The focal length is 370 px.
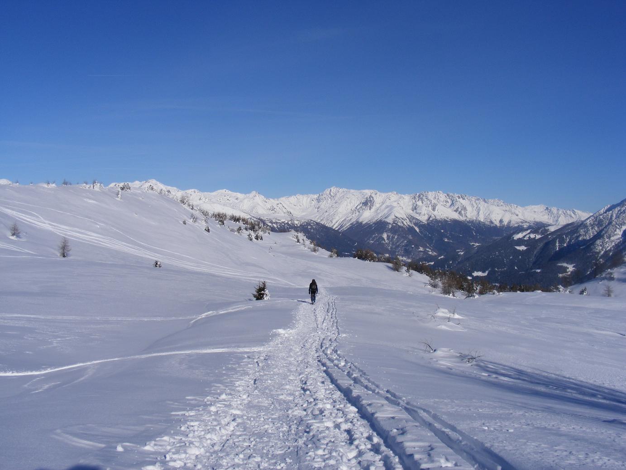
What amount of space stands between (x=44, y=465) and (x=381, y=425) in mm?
4127

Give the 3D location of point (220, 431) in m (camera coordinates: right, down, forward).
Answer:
(-1.29, 2.73, 5.14)

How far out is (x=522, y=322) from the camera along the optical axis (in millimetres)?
22094

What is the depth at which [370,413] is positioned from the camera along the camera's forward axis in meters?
5.95

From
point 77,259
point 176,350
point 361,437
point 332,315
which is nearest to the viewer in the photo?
point 361,437

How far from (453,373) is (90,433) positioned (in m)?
8.34

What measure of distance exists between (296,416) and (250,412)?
759mm

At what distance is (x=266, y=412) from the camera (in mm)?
6047

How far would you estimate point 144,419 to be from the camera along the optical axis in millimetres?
5367

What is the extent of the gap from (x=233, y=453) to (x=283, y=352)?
649 cm

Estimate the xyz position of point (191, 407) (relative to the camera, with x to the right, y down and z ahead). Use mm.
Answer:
(-1978, 2801, 6000)

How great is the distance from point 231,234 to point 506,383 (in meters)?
72.5

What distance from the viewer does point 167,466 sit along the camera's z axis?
13.4ft

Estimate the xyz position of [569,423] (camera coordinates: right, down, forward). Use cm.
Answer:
(392, 287, 564)

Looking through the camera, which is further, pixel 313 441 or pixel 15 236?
pixel 15 236

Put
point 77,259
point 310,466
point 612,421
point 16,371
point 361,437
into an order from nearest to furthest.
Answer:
point 310,466 → point 361,437 → point 612,421 → point 16,371 → point 77,259

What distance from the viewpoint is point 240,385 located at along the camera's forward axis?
750 centimetres

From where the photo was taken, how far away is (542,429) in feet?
17.1

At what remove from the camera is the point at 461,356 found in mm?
11961

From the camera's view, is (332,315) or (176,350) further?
(332,315)

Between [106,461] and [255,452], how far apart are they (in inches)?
65.3

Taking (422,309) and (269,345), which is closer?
(269,345)

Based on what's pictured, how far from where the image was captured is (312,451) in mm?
4660
